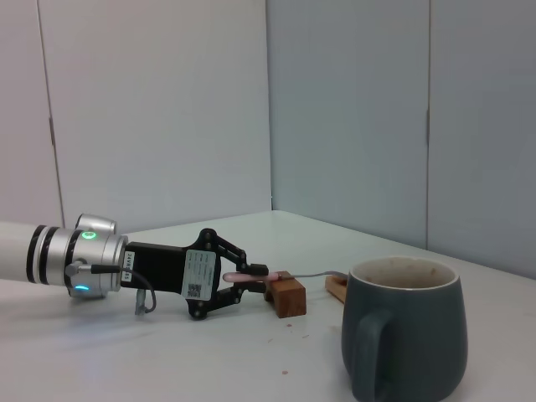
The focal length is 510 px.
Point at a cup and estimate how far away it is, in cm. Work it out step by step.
Position in the image: (404, 327)
Opposite edges: (342, 329), (466, 329)
Size in the image = 466 - 342 = 124 px
Physical size ≈ 8.7 cm
Distance from the camera = focal length · physical size / size in the image = 510 · 8.7 / 124 = 35.8 cm
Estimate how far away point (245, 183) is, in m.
1.030
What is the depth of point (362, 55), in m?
0.787
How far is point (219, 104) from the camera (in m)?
0.972
